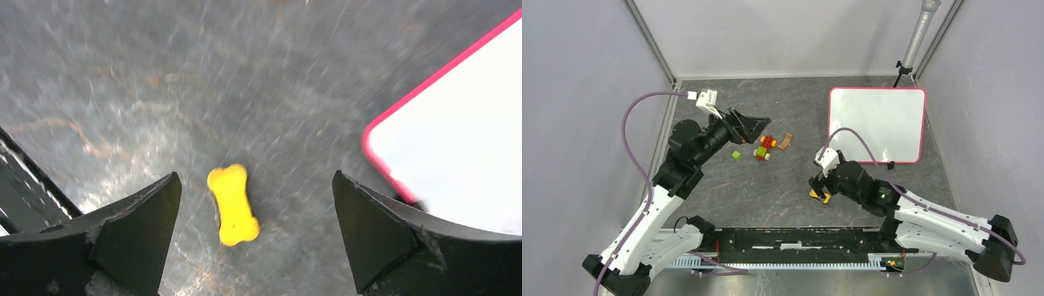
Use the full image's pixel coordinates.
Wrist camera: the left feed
Query: How far across, left or right, is the eraser located at [232, 203] from the jaws?
a) right 2.3 centimetres
b) left 2.3 centimetres
Result: b) left 2.3 centimetres
Query: Would the eraser located at [232, 203] remain out ahead of the end effector after it moves 9 centimetres forward?
a) No
b) Yes
Result: a) No
